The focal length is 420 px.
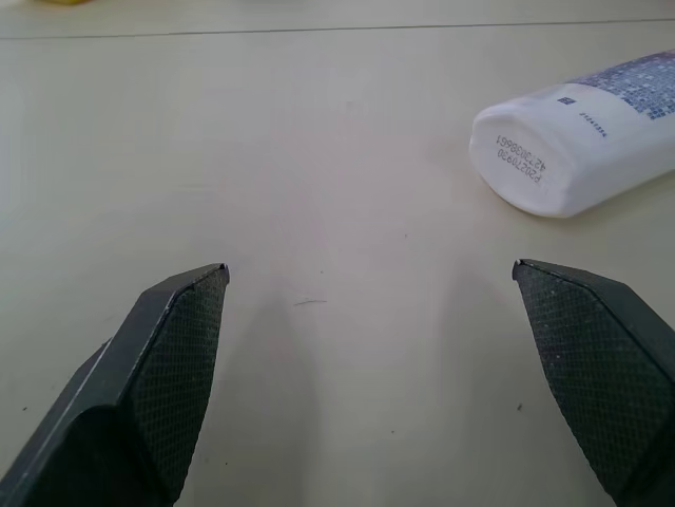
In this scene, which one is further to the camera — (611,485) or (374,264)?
(374,264)

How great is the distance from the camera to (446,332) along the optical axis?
0.115 m

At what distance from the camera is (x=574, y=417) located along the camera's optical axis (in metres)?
0.074

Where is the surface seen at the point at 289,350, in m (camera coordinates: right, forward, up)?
(-0.012, 0.114, -0.027)

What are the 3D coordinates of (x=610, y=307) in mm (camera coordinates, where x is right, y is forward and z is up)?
(46, 68, -9)

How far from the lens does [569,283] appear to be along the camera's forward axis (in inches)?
3.06

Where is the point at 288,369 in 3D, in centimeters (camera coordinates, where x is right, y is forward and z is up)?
(-1.2, 10.9, -3.1)

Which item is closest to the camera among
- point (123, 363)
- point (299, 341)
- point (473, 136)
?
point (123, 363)

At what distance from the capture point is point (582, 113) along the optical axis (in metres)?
0.137

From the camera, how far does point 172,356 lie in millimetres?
68

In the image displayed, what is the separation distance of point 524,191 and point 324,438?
0.109 m

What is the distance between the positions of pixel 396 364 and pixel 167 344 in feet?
0.207

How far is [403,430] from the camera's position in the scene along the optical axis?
0.098 meters

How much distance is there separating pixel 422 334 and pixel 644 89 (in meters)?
0.119

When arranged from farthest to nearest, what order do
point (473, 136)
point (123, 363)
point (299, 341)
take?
point (473, 136), point (299, 341), point (123, 363)

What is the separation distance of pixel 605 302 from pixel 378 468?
5.9 cm

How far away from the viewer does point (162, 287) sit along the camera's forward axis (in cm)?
7.6

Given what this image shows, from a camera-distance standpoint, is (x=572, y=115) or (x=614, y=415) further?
(x=572, y=115)

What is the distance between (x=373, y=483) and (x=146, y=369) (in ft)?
0.189

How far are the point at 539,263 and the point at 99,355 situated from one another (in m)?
0.087

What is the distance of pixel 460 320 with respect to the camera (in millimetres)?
117

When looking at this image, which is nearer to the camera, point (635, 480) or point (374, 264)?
point (635, 480)

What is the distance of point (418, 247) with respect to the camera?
140 mm
